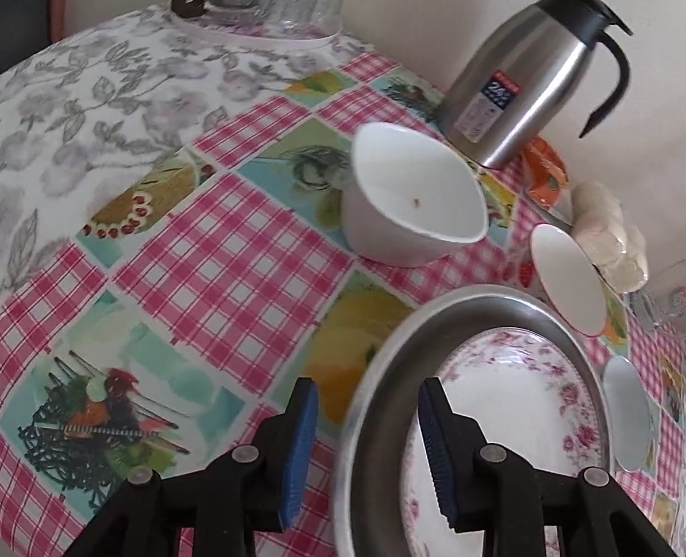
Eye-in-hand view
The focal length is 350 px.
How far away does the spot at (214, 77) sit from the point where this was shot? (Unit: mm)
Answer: 318 millimeters
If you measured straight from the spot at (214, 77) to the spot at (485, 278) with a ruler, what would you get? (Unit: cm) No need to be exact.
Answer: 35 centimeters
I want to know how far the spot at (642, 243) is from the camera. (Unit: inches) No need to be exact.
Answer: 15 inches
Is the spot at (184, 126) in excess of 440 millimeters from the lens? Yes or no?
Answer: no
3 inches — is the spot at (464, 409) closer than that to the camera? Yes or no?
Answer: no
